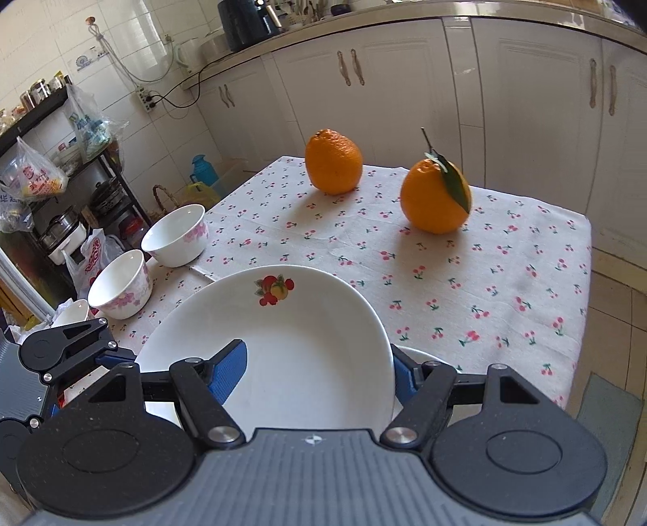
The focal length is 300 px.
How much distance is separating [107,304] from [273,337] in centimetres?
28.5

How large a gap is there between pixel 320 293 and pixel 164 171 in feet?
6.260

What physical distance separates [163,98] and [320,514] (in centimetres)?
203.3

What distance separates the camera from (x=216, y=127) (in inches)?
67.56

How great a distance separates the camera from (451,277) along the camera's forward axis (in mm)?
271

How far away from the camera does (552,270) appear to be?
0.766 feet

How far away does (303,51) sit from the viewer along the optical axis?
3.064 feet

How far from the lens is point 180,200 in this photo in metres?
1.387

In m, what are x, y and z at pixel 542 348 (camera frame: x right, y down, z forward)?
(0.189, 0.058, 0.191)

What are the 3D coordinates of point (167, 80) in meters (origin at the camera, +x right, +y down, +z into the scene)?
(-0.916, -1.229, 1.419)

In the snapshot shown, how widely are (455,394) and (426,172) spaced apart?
244 millimetres

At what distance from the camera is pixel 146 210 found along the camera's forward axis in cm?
165.1

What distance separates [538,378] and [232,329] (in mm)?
234

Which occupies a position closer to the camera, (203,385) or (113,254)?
(203,385)

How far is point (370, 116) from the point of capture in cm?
100.6

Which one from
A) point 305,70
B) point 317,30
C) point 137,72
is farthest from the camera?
point 137,72

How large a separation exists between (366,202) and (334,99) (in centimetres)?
88.7

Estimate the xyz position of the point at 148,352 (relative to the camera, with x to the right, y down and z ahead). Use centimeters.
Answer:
(-11.1, 5.0, 17.6)

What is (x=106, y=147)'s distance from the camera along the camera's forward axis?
3.594 ft

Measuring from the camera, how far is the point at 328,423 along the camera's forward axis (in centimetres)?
13.5

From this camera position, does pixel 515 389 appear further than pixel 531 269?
No

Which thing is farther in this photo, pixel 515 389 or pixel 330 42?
pixel 330 42

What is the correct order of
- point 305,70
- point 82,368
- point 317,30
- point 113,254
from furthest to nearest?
point 113,254 → point 305,70 → point 317,30 → point 82,368
